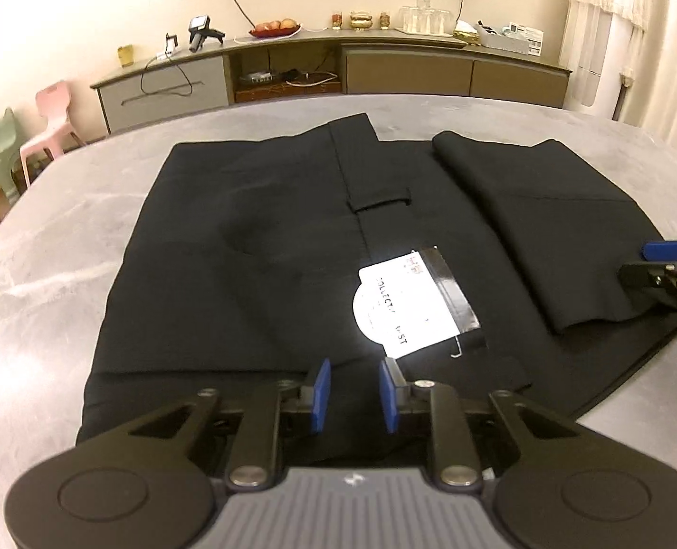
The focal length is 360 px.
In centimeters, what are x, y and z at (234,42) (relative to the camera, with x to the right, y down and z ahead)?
(-45.2, -99.7, 125.0)

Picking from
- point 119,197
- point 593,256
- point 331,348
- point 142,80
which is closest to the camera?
point 331,348

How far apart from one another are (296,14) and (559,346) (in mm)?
1765

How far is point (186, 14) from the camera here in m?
1.24

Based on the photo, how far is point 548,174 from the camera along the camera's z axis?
29.3 centimetres

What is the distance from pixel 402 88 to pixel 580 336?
1.45m

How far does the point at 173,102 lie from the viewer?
1.26 metres

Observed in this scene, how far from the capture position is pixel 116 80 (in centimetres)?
112.6

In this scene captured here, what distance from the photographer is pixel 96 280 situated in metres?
0.24

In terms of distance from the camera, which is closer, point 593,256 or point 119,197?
point 593,256

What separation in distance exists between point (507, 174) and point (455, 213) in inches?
3.14

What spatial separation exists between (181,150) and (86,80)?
69.85 inches

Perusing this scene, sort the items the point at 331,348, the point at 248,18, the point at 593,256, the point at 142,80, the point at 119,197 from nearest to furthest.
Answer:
the point at 331,348
the point at 593,256
the point at 119,197
the point at 142,80
the point at 248,18

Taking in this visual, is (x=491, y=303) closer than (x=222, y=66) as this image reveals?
Yes

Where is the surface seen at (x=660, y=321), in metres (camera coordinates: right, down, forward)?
(0.227, 0.030, 0.174)

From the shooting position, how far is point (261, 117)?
1.478 feet

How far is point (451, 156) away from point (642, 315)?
0.21m

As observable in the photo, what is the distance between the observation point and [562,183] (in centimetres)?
28.3

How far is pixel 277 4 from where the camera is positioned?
51.20 inches

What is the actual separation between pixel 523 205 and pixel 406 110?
0.27 m

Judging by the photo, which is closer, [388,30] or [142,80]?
[142,80]

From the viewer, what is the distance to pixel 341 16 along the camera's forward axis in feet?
4.52

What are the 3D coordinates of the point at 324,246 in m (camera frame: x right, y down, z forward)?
(-0.009, -0.018, 0.230)
